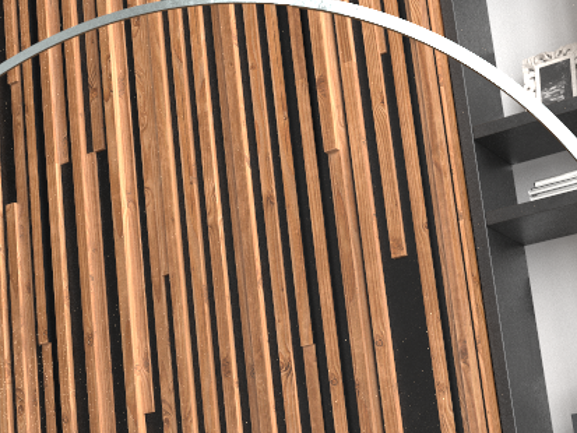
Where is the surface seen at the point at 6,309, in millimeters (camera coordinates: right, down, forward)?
(-1050, 345, 4479)

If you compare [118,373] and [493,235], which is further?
[118,373]

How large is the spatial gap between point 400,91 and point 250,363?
0.97 m

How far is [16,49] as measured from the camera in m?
4.71

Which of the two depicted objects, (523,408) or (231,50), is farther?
(231,50)

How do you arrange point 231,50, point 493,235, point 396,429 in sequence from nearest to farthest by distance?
1. point 396,429
2. point 493,235
3. point 231,50

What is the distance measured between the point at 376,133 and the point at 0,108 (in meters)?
1.65

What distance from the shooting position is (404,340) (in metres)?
3.65

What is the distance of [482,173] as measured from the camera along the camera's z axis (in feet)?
12.6

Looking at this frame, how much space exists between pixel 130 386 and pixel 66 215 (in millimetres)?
732

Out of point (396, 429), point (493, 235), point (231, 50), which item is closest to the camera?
point (396, 429)

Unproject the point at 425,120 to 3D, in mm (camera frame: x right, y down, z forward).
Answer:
(410, -285, 3766)

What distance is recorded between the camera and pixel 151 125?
4.30 m

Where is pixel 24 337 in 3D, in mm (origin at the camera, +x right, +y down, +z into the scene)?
(-966, 442, 4401)

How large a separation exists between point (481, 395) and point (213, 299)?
0.97 metres

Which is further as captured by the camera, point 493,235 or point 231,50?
point 231,50

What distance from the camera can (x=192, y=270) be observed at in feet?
13.3

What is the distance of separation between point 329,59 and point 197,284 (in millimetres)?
844

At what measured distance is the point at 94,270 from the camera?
4296 millimetres

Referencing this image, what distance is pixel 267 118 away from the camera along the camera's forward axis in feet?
13.3

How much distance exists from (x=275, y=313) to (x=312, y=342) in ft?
0.56

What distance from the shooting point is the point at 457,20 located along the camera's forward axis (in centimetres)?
398

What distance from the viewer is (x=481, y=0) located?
14.0ft
